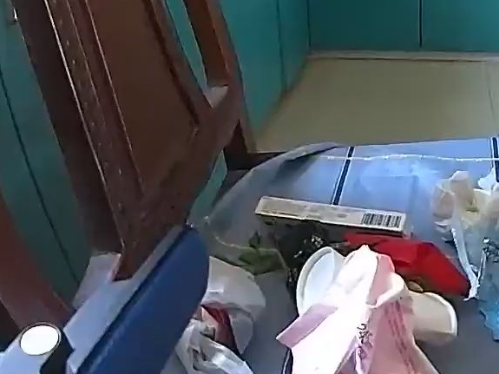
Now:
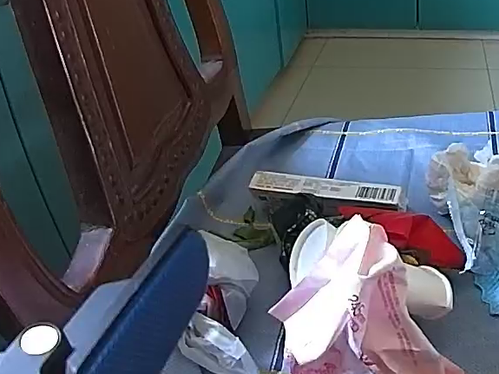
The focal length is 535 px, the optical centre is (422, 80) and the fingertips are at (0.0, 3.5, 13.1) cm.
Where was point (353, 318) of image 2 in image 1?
[361, 346]
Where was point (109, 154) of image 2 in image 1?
[118, 181]
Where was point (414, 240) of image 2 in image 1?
[418, 267]
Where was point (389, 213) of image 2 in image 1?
[394, 240]
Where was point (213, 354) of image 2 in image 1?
out of view
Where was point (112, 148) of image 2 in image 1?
[121, 175]
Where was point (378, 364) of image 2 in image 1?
out of view
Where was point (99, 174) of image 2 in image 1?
[108, 200]
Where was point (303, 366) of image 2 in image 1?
out of view
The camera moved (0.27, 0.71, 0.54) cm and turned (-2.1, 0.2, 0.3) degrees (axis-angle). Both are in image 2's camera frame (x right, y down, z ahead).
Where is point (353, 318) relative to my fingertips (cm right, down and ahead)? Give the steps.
Match in image 1: (361, 346)
Lens distortion: too large to triangulate
Estimated depth: about 23.3 cm
Right of the camera: about -3.2 cm
Down from the camera: about 11.2 cm
From the fingertips = (right, down, depth) - fingertips = (-3.2, 11.2, 23.3) - (0.0, 3.5, 13.1) = (-3.2, 7.7, 10.2) cm
Between the fingers? no
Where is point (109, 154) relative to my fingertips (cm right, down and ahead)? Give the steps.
Match in image 1: (118, 181)
Lens distortion: too large to triangulate
Estimated depth: about 29.8 cm
Right of the camera: about -20.1 cm
Down from the camera: about 4.8 cm
From the fingertips = (right, down, depth) - fingertips = (-20.1, 4.8, 29.8) - (0.0, 3.5, 13.1) = (-20.1, 1.3, 16.7) cm
Between the fingers? no
